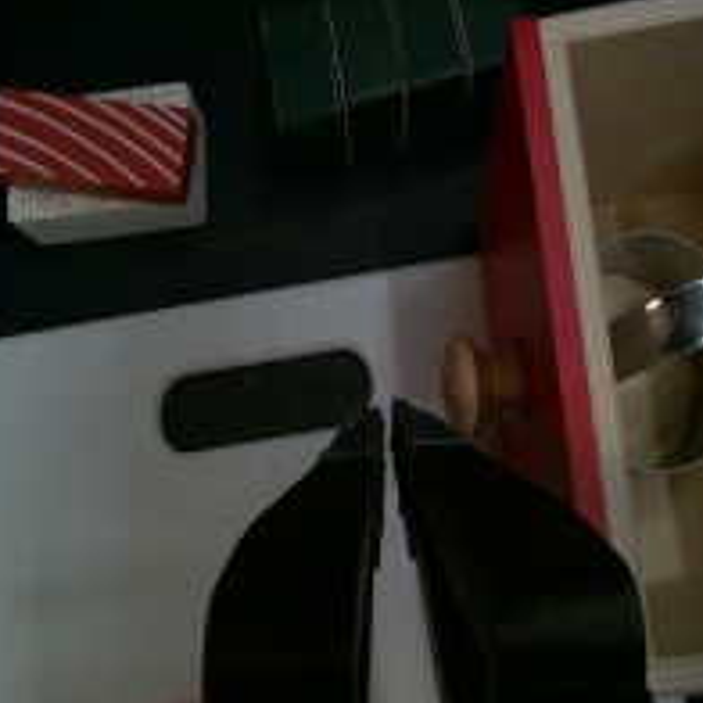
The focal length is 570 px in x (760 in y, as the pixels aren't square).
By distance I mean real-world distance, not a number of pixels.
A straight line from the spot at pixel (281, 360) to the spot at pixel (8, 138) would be 12.8 centimetres long.
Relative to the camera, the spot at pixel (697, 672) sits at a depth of 11.3 centimetres.
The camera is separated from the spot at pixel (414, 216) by 23.8 centimetres.
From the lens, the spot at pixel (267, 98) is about 25.3 centimetres away.
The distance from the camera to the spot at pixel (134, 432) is 23.2 centimetres.
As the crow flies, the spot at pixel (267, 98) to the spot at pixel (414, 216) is 7.8 centimetres.
